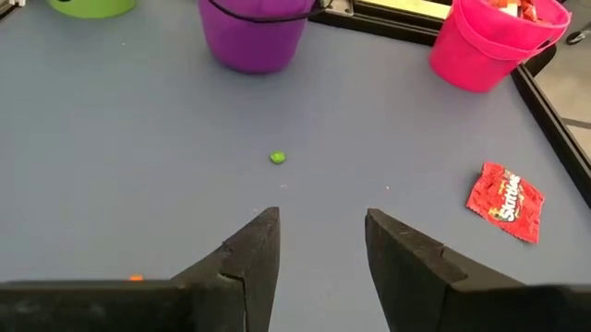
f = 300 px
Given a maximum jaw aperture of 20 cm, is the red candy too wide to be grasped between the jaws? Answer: No.
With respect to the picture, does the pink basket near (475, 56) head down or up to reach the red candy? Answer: Down.
